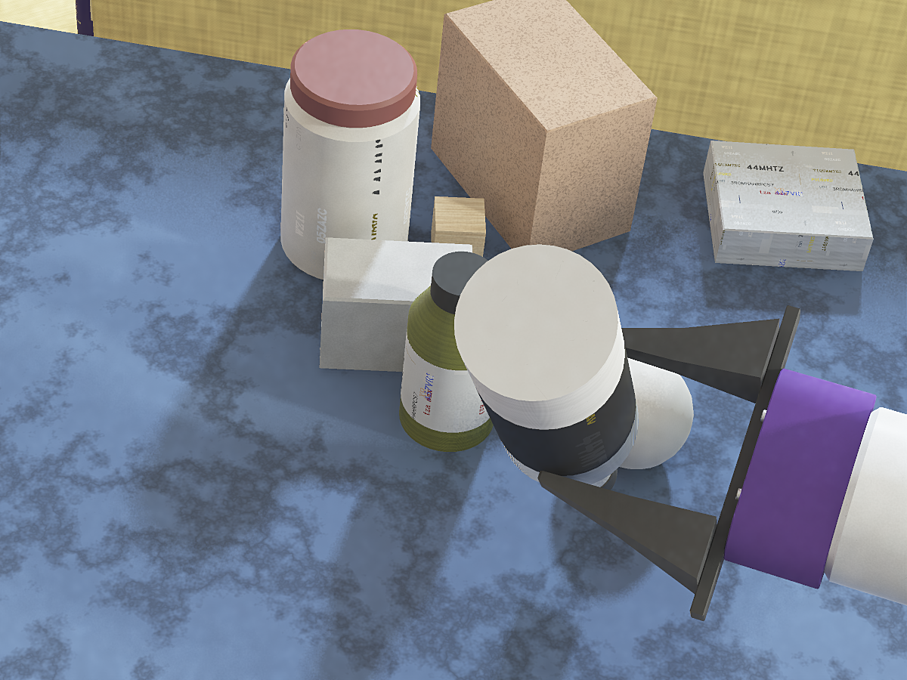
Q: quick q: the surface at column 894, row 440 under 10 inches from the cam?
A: no
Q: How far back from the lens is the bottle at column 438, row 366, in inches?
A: approx. 37.1 inches
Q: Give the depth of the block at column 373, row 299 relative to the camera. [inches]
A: approx. 38.6 inches
